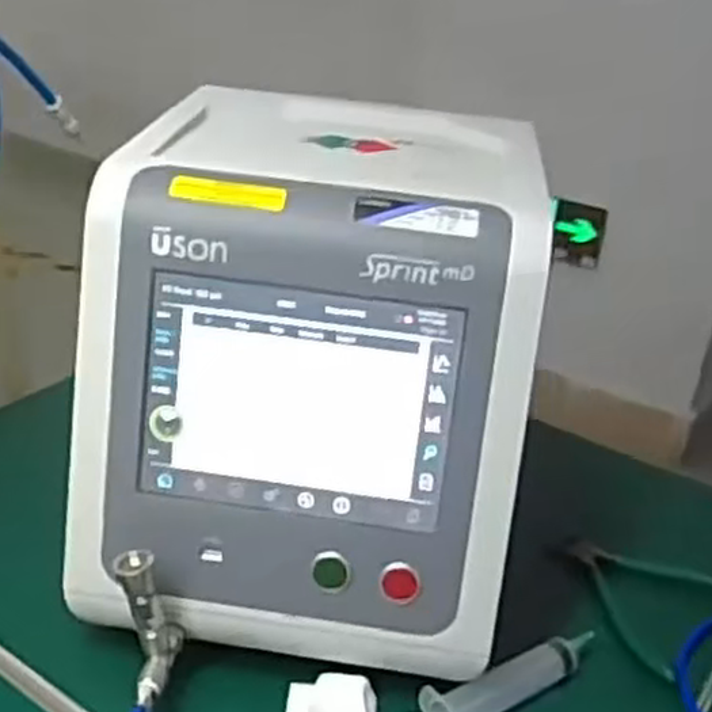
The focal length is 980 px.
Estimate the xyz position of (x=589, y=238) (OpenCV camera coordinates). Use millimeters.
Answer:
(488, -247, 2046)

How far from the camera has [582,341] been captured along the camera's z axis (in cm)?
212.9

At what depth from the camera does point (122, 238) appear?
53.0 centimetres

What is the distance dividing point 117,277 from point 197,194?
0.207 ft

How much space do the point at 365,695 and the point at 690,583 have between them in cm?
27.1

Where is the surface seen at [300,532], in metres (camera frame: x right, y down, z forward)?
(-0.032, 0.100, 0.556)

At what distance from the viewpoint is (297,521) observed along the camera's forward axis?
55.6cm

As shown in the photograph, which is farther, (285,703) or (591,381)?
(591,381)

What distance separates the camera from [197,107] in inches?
26.54

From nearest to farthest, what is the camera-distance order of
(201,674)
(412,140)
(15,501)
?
(201,674), (412,140), (15,501)

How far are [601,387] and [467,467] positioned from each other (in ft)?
5.446

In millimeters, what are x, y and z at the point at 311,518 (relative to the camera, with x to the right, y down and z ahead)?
(-25, 93, 556)

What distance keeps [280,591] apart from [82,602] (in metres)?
0.119

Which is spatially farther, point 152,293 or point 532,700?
point 532,700

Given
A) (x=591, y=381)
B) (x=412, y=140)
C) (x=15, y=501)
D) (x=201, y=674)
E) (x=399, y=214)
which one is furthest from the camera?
(x=591, y=381)

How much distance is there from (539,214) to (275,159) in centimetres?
17.3

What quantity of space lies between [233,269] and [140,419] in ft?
0.335

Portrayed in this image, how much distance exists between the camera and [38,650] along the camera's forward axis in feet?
2.089

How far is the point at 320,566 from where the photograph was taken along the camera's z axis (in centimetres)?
55.9

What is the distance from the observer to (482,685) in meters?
0.598

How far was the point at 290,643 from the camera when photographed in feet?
1.883

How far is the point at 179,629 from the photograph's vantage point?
1.894 feet

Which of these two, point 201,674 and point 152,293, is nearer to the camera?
point 152,293
